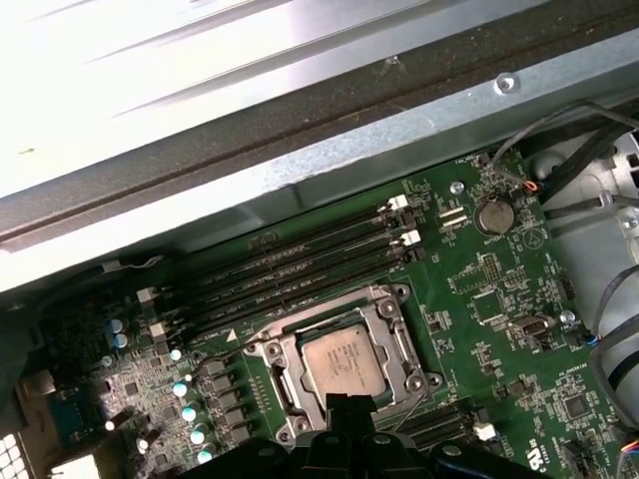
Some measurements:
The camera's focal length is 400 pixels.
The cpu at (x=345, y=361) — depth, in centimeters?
22.3 centimeters
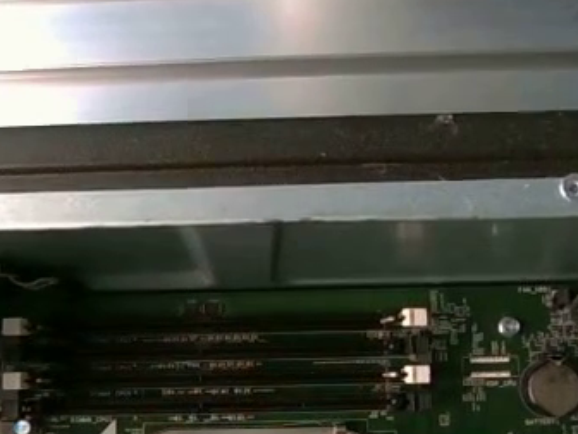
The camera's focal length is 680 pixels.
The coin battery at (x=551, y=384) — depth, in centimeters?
25.5 centimeters
